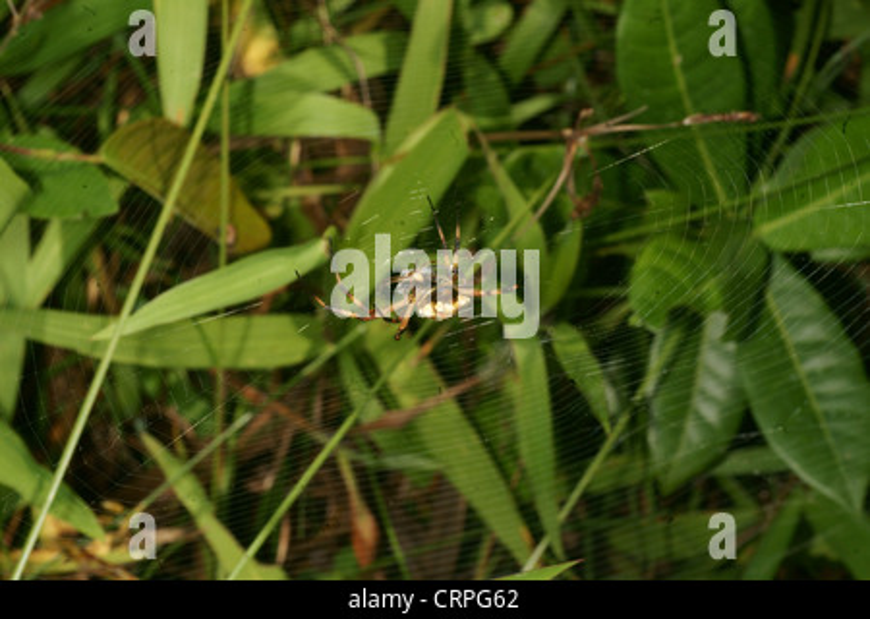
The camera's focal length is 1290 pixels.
Width across the green leaf at (451,440), please. 1.7 centimeters
Need the spider's length. 5.8 centimeters
Estimate how far from the lens the green leaf at (451,440) is. 43.5 centimeters
